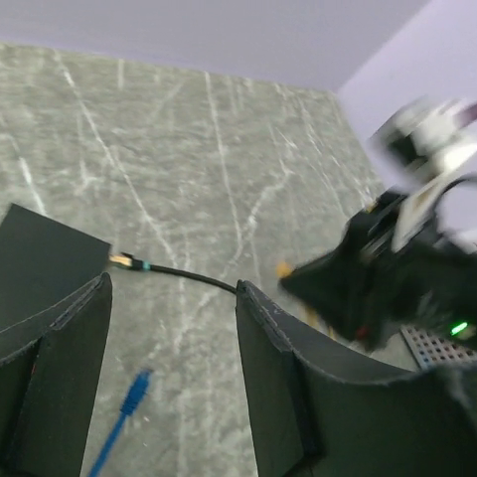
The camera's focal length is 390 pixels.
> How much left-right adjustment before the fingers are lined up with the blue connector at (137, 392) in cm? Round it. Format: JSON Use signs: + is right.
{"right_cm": -4}
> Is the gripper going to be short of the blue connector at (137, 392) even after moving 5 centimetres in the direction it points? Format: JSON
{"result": false}
